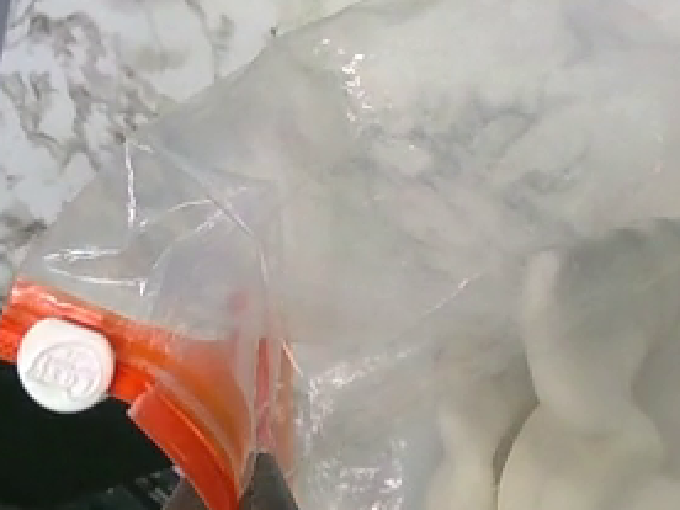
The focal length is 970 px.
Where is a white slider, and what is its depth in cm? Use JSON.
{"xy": [65, 368], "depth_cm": 15.2}
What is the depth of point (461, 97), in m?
0.36
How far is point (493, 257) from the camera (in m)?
0.35
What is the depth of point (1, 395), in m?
0.28
